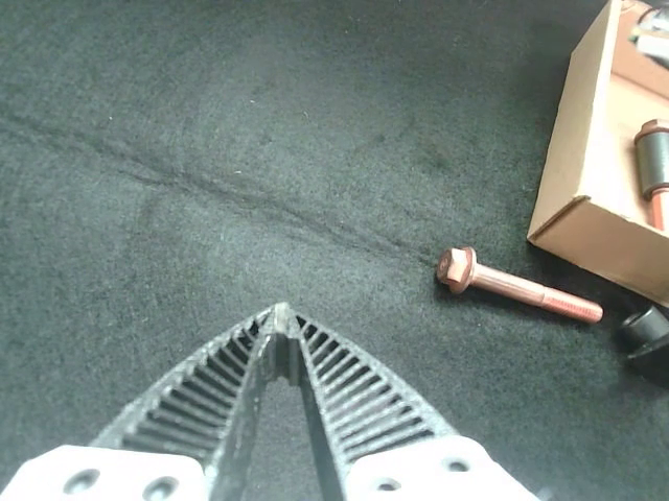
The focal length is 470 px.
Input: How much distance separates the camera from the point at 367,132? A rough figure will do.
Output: 0.23 meters
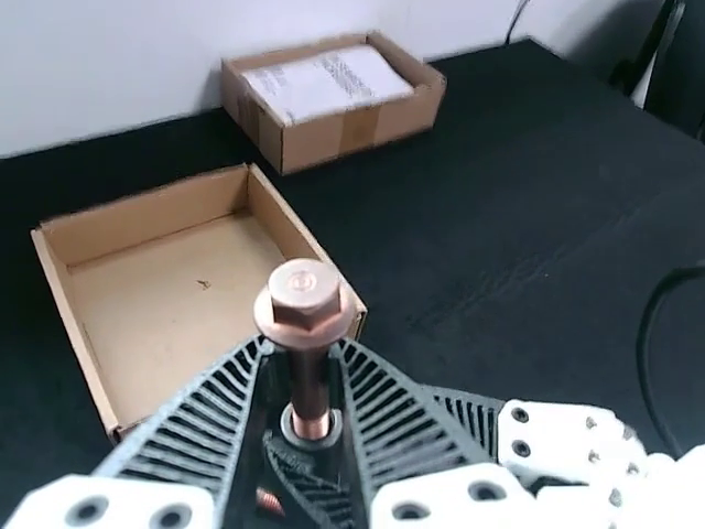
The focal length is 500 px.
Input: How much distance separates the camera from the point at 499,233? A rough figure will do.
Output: 0.42 meters
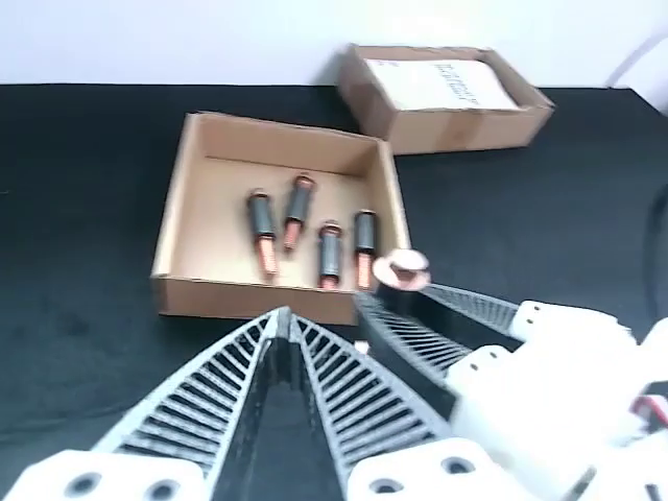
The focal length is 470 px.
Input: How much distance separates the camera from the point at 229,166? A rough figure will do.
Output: 0.39 meters
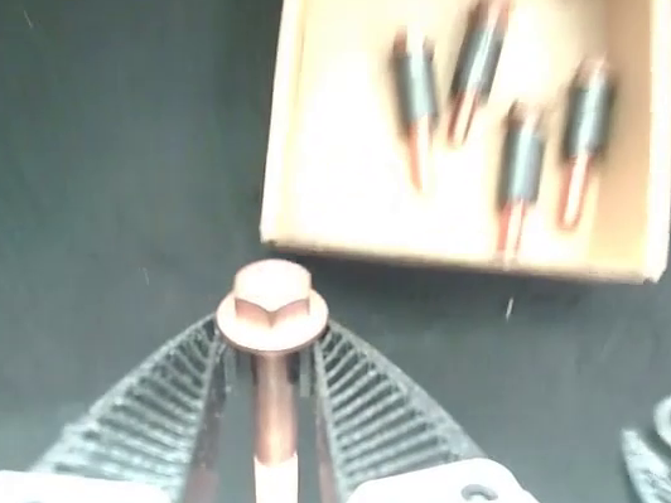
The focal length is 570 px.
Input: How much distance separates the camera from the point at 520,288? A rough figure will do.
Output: 0.25 meters
